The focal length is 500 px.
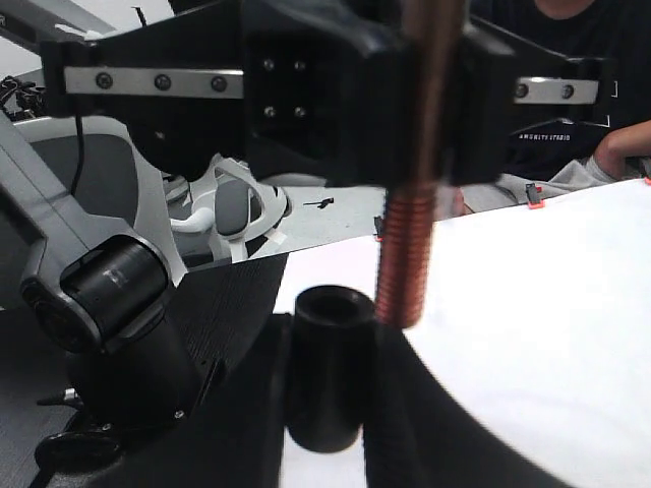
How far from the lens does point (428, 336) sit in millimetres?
464

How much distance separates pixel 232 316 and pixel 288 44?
1.668ft

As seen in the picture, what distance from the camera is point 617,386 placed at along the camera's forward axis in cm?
36.1

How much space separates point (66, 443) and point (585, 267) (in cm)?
49.5

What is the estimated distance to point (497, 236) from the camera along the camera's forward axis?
584 millimetres

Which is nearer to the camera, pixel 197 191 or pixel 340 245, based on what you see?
pixel 340 245

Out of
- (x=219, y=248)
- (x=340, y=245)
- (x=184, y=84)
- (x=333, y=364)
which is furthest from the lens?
(x=219, y=248)

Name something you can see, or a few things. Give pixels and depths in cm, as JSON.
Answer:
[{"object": "sleeve", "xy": [328, 371], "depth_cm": 10.3}]

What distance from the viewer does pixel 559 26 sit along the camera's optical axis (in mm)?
819

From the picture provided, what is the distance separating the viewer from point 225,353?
20.66 inches

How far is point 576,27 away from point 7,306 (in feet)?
3.39

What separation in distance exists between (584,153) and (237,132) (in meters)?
0.92

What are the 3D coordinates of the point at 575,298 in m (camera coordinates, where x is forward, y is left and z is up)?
(0.456, -0.221, -0.068)

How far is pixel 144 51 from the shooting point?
0.434 ft

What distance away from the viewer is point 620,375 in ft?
1.21

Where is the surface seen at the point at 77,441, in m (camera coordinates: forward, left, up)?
(0.419, 0.212, -0.182)

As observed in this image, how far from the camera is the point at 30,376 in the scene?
572 mm

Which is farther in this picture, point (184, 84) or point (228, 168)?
point (228, 168)
